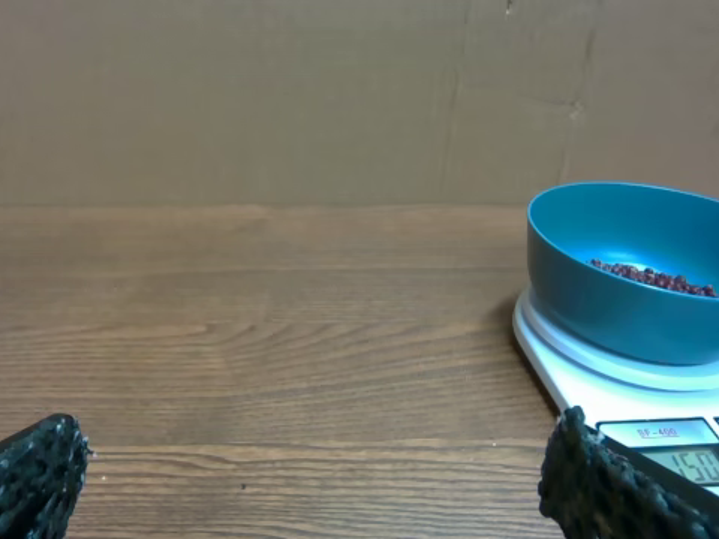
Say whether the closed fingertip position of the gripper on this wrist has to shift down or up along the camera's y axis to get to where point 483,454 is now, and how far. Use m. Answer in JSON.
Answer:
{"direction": "down", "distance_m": 0.077}

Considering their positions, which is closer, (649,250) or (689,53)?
(649,250)

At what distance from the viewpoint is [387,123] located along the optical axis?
58.0 cm

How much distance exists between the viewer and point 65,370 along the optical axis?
0.339m

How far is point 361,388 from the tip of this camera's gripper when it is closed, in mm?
250

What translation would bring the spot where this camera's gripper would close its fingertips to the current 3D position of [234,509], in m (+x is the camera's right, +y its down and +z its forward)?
(-0.059, 0.095, 0.161)

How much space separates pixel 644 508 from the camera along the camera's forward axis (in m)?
0.073

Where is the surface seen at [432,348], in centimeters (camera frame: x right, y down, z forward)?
(5.5, 6.1, 38.1)

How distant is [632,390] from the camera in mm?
316

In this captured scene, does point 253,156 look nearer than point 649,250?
No

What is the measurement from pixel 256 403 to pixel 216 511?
79mm

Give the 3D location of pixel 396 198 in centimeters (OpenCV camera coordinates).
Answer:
(4.5, -9.1, 62.7)

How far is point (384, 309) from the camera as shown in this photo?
0.425m

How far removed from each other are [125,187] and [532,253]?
49.1 cm

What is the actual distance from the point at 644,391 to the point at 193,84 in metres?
0.515

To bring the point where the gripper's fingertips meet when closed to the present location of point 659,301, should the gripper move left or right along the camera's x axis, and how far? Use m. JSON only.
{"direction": "right", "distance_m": 0.170}

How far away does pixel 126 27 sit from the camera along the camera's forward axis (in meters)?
0.504

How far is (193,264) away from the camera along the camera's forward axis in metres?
0.476

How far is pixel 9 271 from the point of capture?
0.451 metres

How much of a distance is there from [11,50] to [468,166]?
0.540 meters

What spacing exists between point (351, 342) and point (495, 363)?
0.356 feet

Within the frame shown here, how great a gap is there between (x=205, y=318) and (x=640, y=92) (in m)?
0.550

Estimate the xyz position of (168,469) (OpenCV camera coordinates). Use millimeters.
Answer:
(-111, 117, 274)

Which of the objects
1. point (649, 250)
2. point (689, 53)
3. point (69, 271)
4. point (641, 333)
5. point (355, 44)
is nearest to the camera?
point (641, 333)

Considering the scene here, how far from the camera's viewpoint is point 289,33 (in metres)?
0.523

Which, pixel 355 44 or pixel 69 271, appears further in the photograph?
pixel 355 44

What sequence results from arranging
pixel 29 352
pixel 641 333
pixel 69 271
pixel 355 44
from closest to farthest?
pixel 641 333, pixel 29 352, pixel 69 271, pixel 355 44
